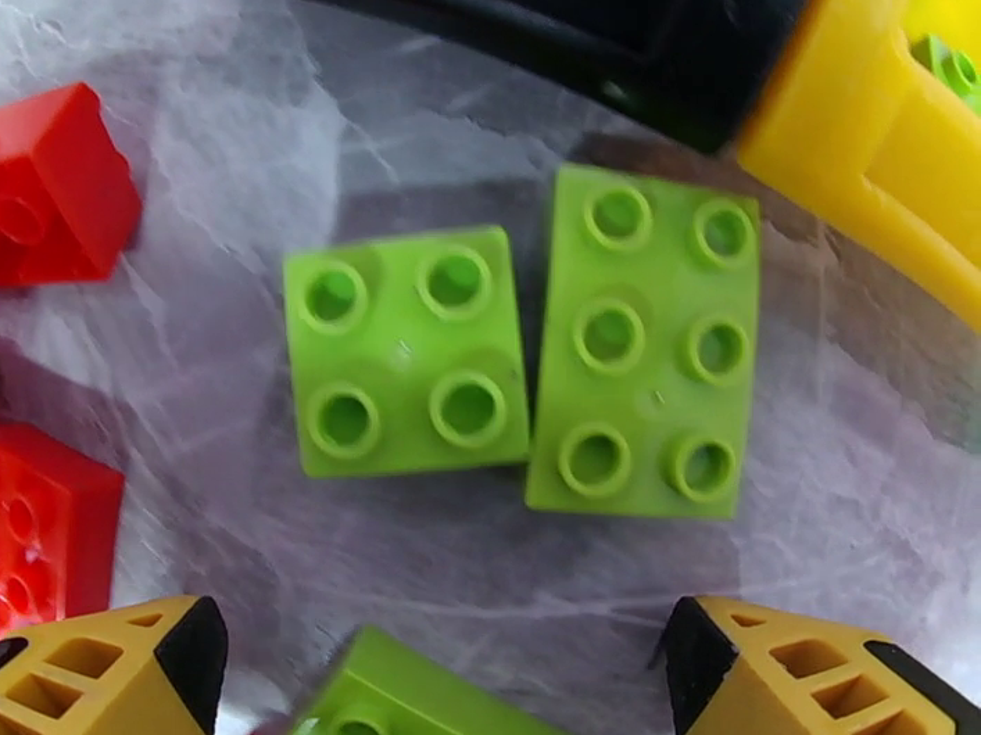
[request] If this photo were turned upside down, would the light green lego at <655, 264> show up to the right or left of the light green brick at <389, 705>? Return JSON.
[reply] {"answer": "left"}
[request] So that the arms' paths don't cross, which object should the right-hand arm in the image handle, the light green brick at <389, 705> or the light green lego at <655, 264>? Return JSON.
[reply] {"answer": "the light green lego"}
